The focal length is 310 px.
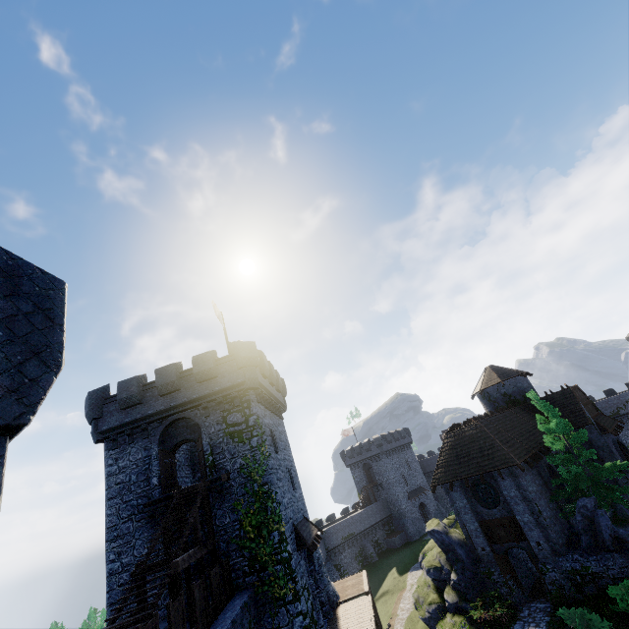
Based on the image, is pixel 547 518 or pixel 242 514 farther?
pixel 547 518

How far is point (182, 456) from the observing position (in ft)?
82.6

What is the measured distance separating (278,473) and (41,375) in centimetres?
1935

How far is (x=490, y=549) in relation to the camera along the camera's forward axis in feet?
71.5

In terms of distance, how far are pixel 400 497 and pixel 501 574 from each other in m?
39.1

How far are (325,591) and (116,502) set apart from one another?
15.1 m

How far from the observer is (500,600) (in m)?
20.5

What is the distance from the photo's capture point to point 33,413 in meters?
3.00

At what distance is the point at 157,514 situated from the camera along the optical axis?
17859mm

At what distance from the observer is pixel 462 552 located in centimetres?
2295

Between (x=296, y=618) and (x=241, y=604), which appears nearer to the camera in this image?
(x=241, y=604)

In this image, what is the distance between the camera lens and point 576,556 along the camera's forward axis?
18.5 meters

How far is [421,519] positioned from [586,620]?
46235mm

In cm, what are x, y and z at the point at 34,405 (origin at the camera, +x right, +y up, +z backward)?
(-269, -87, -302)

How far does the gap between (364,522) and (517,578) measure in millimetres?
36835

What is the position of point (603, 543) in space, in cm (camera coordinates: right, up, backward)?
(1622, -1281, -1762)

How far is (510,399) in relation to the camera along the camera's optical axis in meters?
32.4

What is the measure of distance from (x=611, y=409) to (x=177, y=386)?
6015 cm

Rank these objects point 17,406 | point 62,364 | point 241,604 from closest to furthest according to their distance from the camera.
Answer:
point 17,406 → point 62,364 → point 241,604

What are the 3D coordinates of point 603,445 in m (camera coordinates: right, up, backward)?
(24.46, -11.09, -26.58)

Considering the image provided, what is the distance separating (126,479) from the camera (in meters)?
18.9

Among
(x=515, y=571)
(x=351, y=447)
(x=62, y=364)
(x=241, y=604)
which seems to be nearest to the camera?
(x=62, y=364)

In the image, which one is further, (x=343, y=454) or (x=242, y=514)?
(x=343, y=454)
